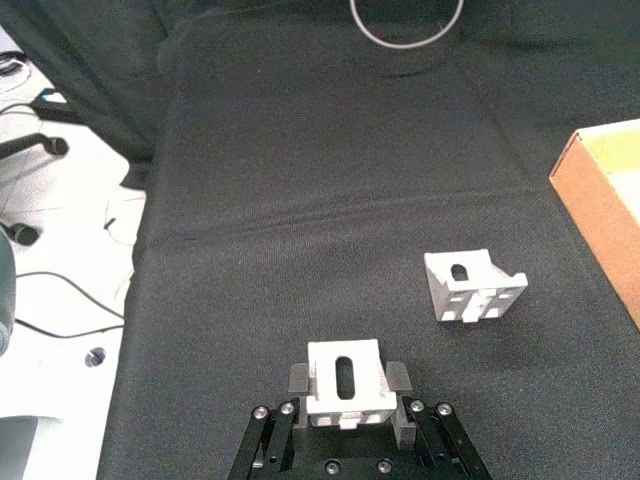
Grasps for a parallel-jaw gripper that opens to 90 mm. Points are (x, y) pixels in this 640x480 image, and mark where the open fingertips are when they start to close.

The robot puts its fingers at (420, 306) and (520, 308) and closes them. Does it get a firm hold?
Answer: Yes

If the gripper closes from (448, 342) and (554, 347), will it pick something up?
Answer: No

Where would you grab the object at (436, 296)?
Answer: [[416, 316], [529, 294]]

